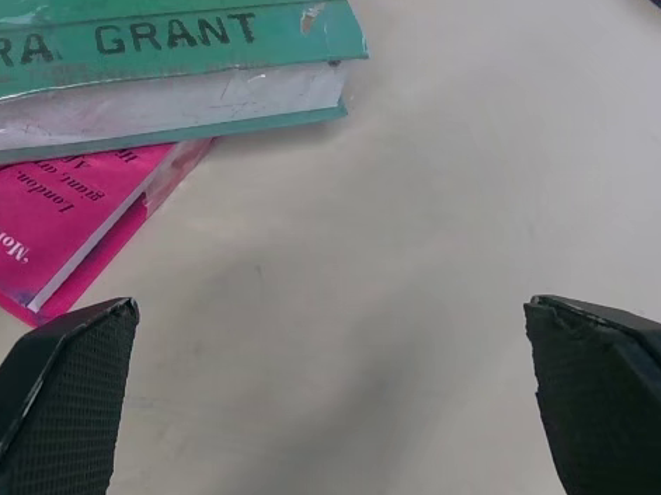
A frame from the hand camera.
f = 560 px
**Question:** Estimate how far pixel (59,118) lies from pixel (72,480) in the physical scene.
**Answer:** About 0.121 metres

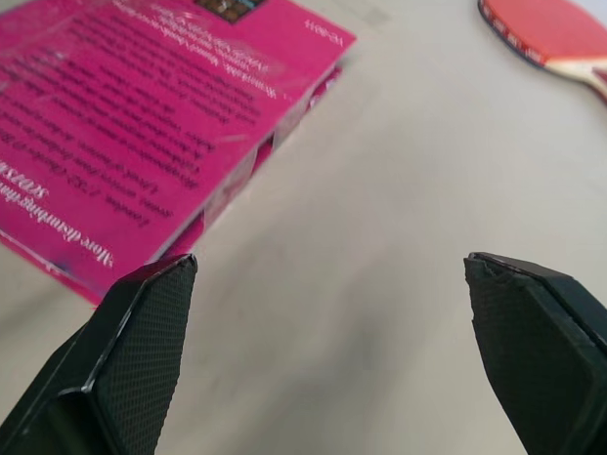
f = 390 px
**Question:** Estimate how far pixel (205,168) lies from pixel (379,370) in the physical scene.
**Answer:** About 0.109 metres

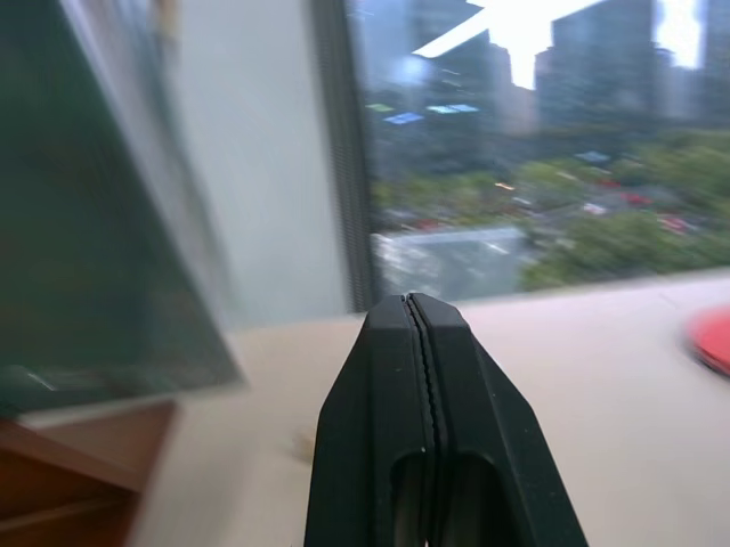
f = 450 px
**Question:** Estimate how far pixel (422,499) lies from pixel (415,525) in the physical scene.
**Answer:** About 0.005 metres

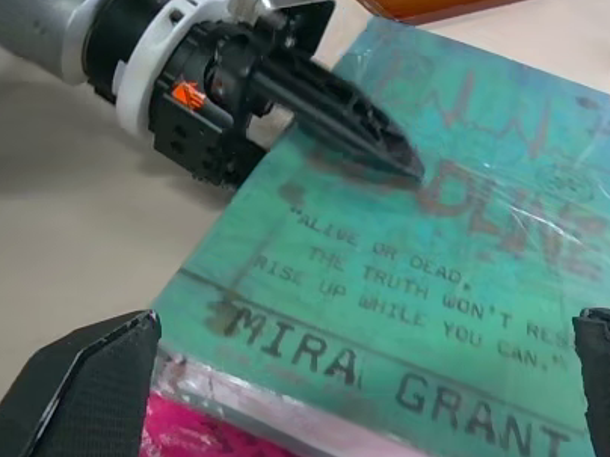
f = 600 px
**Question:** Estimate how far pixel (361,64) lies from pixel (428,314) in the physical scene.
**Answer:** About 0.143 metres

